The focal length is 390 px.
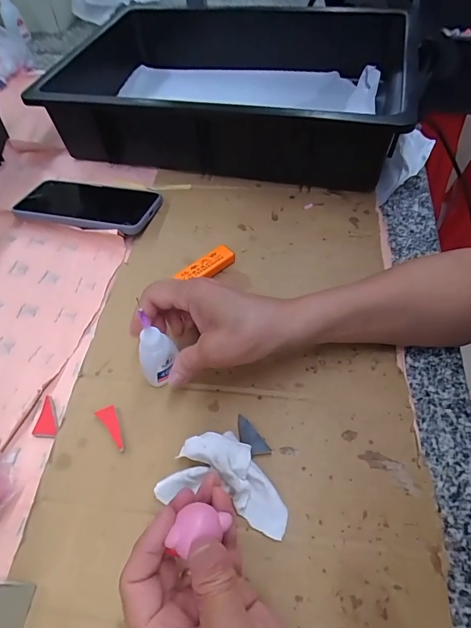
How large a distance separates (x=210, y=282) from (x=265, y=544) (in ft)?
0.627

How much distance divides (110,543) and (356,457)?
0.191 m

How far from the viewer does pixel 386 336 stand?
32.7 centimetres

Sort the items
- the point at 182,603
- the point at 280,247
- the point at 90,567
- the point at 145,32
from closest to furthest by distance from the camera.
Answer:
the point at 182,603
the point at 90,567
the point at 280,247
the point at 145,32

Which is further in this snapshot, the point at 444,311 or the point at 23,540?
the point at 444,311

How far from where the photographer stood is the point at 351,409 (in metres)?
0.318

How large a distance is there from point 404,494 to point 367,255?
0.785 ft

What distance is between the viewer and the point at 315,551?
263 millimetres

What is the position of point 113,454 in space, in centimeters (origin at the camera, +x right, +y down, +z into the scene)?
(-9.6, 11.1, 30.5)

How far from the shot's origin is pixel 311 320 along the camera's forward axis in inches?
11.74

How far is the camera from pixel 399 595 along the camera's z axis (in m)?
0.248

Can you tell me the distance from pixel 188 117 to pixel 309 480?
385 millimetres

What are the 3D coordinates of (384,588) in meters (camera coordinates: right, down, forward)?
(0.097, 0.178, 0.250)

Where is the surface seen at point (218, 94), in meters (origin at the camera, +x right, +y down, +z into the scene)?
(-0.031, -0.394, 0.704)

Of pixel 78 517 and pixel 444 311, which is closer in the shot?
pixel 78 517

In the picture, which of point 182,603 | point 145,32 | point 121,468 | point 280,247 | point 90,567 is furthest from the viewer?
point 145,32

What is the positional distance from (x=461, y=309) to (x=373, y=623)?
0.774ft

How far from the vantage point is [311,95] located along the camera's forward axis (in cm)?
65.6

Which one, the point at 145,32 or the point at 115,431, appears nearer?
the point at 115,431

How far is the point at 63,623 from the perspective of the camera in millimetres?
246

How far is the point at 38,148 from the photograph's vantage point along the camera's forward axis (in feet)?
1.825

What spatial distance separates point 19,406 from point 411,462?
0.325 m

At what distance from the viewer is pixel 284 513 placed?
0.274 meters
